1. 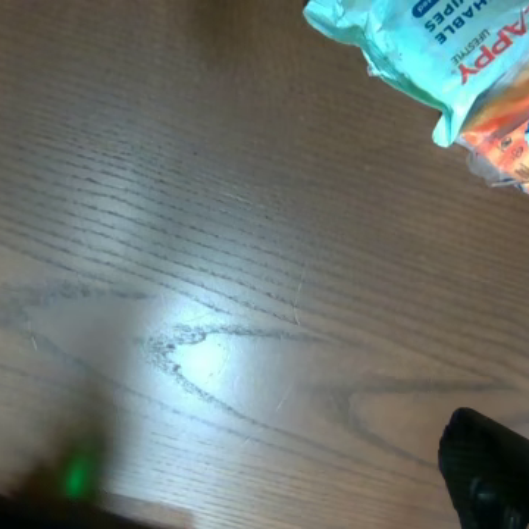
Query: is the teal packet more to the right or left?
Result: right
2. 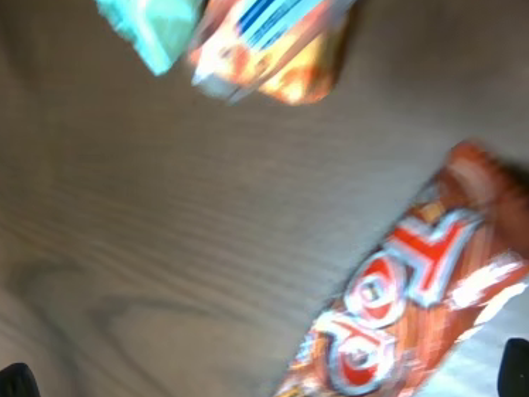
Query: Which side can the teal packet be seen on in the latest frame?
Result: left
